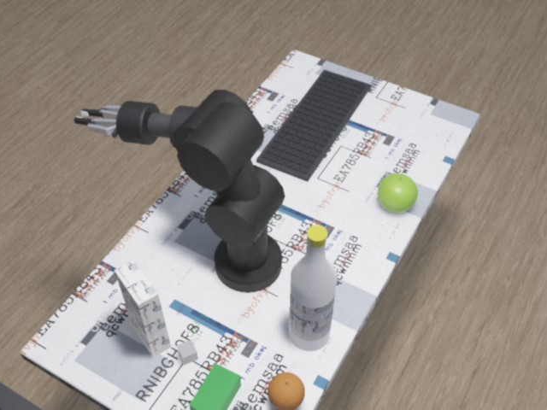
1. Does the box located at (144, 307) fall at a range of less than 2 m from the camera?
yes
2. distance camera the block located at (187, 352)
Report lengths in m.
1.19
3. Which is at less depth: the bottle located at (312, 294) or the keyboard located at (314, 125)?
bottle
4. Tell me if point (245, 94) is beyond 4.3 m from the camera.
no
5. Need depth of point (244, 96) from the camera. Report lengths in m.
2.94
6. Q: distance between the block located at (187, 352) and the keyboard located at (314, 125)? Report lengths in m.
0.64
